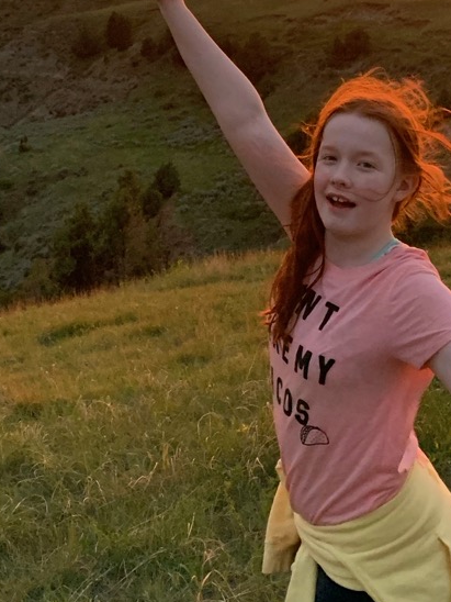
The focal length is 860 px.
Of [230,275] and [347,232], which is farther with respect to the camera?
[230,275]

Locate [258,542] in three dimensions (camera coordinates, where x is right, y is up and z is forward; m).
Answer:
(0.19, -1.21, 4.69)

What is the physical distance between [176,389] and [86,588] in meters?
2.63

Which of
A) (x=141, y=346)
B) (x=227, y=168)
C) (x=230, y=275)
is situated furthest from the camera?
(x=227, y=168)

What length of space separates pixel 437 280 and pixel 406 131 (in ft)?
1.27

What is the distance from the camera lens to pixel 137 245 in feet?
107

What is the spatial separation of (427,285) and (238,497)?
3.36 meters

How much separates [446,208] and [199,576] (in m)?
2.58

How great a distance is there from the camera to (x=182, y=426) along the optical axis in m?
6.07

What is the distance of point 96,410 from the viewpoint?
6.62 meters

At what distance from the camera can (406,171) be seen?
7.14 ft

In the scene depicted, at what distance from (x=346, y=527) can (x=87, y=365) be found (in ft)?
21.5

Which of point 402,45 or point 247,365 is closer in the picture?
point 247,365

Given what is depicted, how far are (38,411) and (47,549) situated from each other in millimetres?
2196

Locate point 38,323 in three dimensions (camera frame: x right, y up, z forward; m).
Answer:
(-2.35, -0.24, 11.50)

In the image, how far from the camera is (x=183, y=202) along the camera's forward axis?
4605 cm

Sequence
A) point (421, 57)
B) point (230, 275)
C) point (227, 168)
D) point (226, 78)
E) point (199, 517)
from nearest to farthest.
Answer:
point (226, 78) → point (199, 517) → point (230, 275) → point (227, 168) → point (421, 57)

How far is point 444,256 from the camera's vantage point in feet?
41.7

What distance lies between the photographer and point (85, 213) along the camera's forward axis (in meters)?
34.5

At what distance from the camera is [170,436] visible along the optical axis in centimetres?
594

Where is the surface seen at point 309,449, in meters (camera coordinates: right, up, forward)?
(0.22, -0.38, 2.30)

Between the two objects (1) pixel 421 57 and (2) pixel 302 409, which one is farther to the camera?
(1) pixel 421 57

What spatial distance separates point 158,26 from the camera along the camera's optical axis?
75396 millimetres
